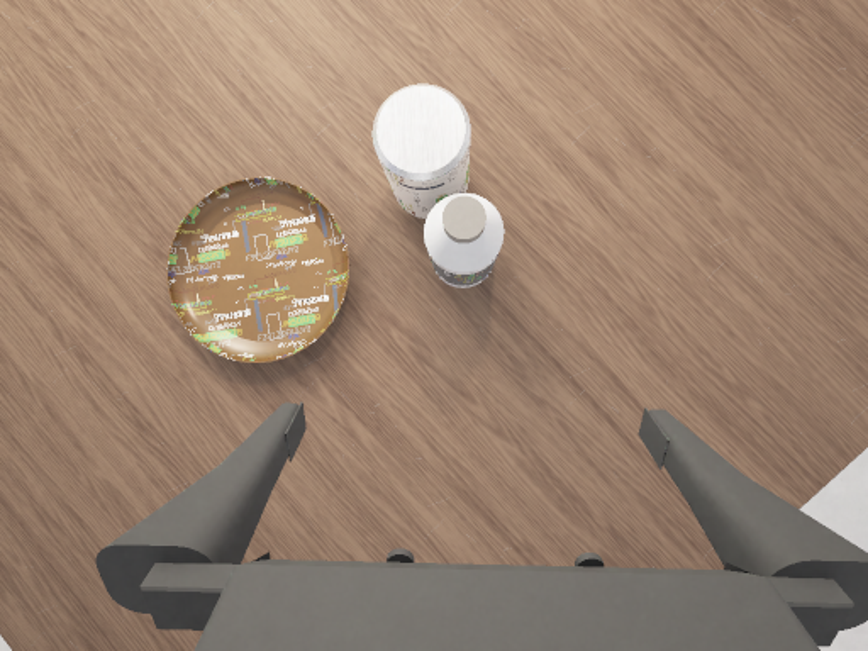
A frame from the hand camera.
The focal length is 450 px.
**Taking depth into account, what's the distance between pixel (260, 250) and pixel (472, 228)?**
24.1 centimetres

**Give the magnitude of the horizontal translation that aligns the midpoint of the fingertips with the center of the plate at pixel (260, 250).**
21.8 centimetres

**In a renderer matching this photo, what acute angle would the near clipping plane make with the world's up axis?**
86°

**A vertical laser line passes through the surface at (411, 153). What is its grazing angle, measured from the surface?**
90°

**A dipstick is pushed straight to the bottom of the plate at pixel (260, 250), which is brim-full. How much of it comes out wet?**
1.7 centimetres

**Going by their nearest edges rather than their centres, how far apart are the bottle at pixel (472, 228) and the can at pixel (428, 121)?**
1.1 centimetres

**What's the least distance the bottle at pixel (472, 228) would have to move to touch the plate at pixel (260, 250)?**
7.6 centimetres

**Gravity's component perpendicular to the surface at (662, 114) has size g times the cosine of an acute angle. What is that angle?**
0°

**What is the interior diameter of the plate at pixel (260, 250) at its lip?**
17.5 centimetres

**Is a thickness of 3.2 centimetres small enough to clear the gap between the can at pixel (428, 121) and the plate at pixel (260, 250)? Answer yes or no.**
Yes

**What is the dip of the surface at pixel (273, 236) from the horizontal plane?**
0°

